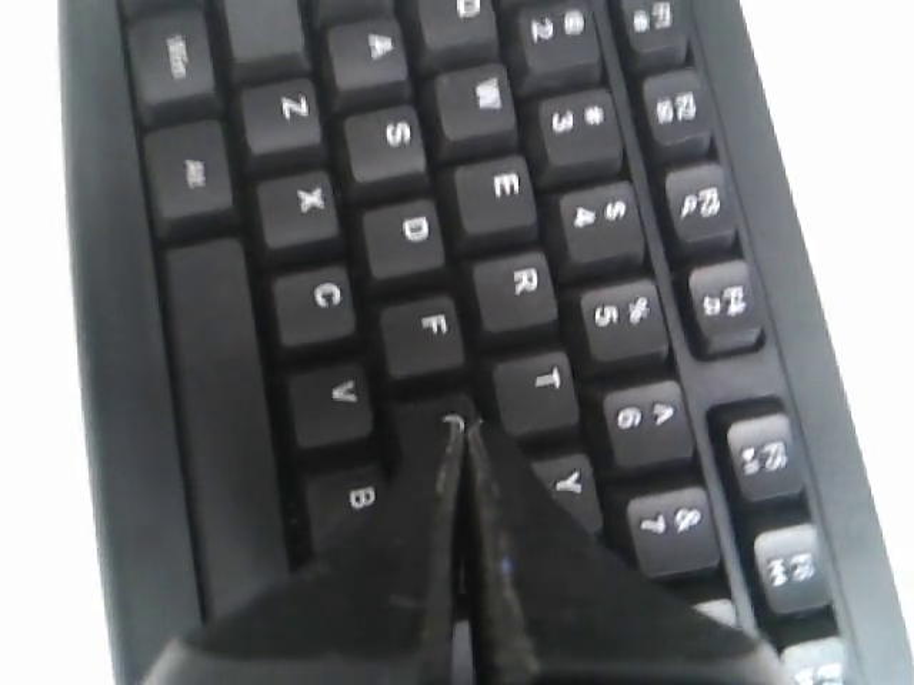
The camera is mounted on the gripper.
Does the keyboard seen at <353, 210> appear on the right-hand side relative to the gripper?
No.
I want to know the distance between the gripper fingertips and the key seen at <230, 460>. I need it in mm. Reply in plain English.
My estimate: 45 millimeters.
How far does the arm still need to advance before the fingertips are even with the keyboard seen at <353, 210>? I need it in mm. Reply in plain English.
About 36 millimeters along the axis.
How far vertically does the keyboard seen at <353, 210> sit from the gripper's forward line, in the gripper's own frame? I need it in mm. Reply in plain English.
Shift 44 millimeters up to line up.
